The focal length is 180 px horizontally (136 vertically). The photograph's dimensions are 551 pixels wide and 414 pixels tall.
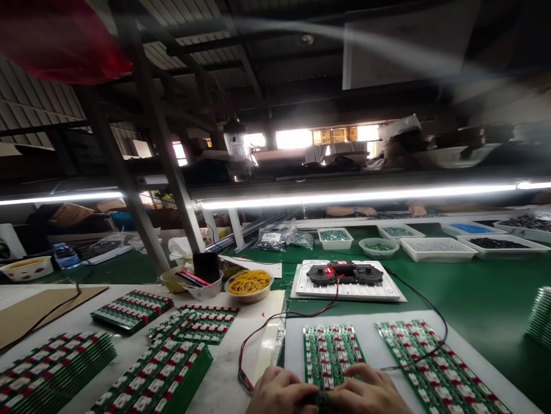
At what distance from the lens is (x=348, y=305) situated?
1.464ft

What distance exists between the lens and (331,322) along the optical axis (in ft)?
1.30

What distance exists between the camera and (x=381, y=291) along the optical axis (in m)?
0.47

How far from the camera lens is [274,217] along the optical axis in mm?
1127

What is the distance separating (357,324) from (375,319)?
1.85 inches

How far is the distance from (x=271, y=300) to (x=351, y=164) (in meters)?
0.56

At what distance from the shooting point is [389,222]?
948mm

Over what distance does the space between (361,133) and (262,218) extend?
26.833 ft

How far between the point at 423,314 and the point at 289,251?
53.8 cm

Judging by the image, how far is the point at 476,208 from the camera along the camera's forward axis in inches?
46.95

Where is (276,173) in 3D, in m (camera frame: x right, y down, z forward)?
(0.003, -0.129, 0.537)

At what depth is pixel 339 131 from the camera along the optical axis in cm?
741.8

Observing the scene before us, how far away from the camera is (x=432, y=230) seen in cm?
83.0

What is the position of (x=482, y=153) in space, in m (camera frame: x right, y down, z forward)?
(0.479, -0.167, 0.384)

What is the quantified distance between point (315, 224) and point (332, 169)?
0.73m

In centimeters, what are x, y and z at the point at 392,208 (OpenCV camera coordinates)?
(91.1, 1.0, 133.3)

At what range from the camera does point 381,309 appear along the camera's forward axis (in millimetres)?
419

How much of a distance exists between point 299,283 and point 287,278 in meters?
0.07
